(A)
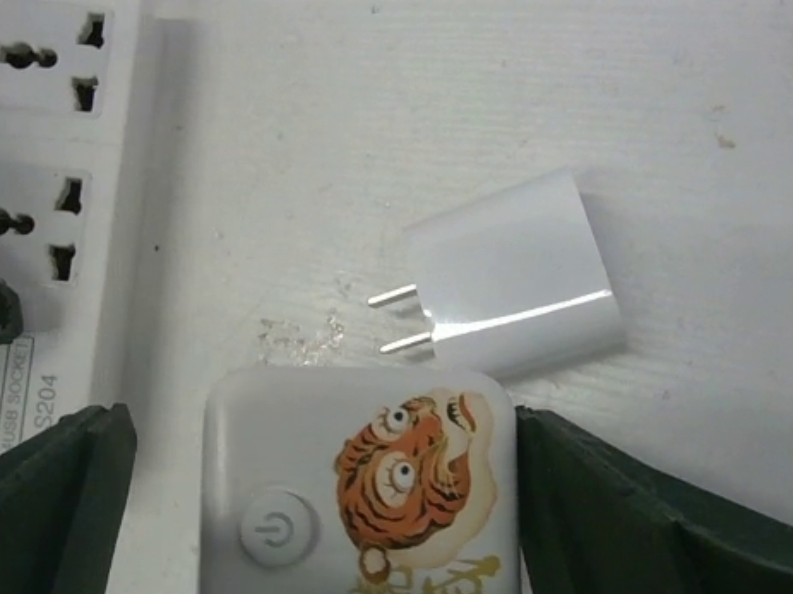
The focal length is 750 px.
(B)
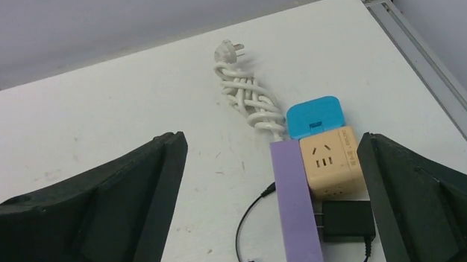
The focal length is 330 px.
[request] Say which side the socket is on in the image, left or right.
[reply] Right
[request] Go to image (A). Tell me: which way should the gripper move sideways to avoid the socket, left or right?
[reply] Right
